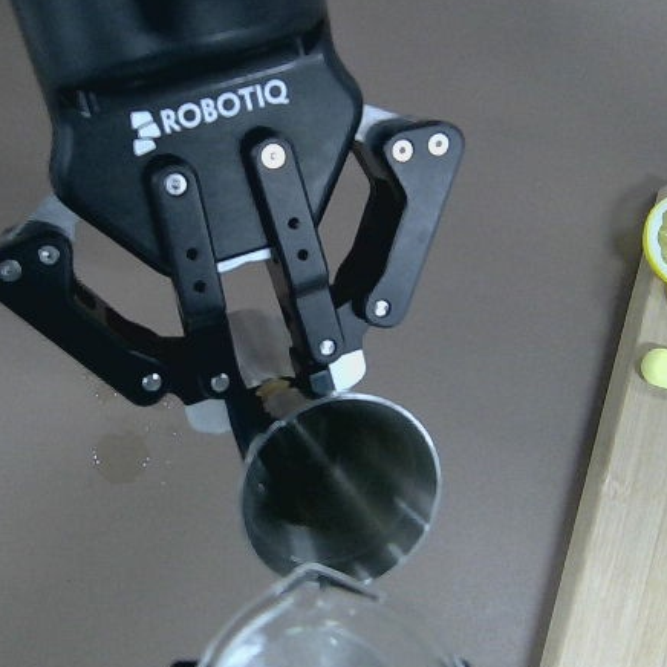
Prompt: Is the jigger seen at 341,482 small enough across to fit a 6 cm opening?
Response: Yes.

